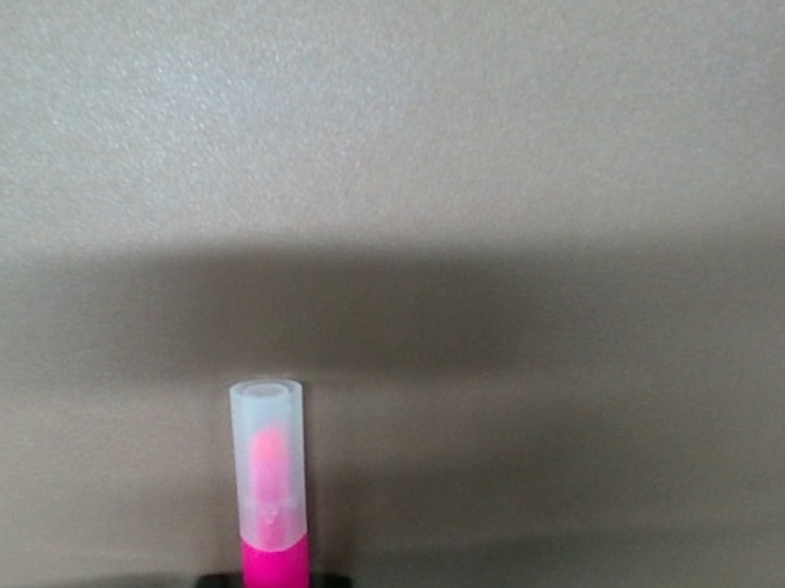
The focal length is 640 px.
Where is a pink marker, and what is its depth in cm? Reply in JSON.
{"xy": [266, 408], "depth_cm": 13.5}
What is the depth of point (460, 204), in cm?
12.9
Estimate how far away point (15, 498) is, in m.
0.143
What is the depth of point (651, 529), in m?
0.150
